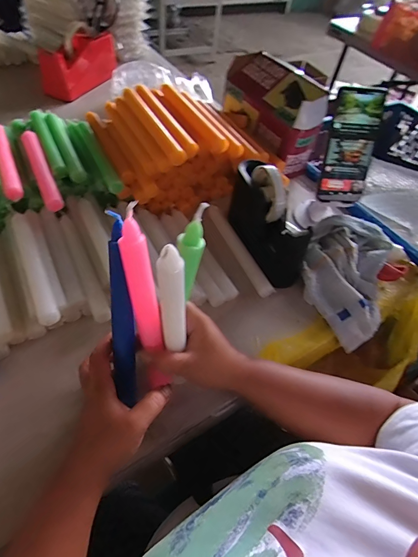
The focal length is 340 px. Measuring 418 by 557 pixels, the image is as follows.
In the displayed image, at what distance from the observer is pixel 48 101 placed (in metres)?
0.809

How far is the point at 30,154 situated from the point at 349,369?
634 millimetres

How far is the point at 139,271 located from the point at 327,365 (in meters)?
0.415

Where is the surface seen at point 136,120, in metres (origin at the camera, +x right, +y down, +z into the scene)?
(-0.119, -0.257, 0.553)

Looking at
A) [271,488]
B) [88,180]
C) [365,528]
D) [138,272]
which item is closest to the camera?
[365,528]

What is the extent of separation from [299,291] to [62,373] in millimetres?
339

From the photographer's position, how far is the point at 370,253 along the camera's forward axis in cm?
52.0

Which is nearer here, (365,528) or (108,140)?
(365,528)

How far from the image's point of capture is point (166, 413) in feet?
1.265

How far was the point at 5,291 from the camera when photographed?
435 millimetres

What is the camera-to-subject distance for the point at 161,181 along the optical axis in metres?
0.577

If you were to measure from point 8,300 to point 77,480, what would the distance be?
0.831 ft

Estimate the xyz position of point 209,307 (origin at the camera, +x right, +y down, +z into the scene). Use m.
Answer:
(0.000, 0.040, 0.477)

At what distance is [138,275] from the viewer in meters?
0.317

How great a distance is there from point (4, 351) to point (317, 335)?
1.304 ft

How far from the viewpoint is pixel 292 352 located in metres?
0.445

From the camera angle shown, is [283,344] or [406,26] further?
[406,26]

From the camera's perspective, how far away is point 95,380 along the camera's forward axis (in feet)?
1.085

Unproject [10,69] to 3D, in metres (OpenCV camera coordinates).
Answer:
(-0.514, -0.541, 0.879)

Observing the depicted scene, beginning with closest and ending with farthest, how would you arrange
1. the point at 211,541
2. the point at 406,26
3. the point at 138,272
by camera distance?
the point at 211,541 < the point at 138,272 < the point at 406,26

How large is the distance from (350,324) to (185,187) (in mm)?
342

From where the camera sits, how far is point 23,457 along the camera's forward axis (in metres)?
0.347

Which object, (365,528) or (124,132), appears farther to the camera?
(124,132)
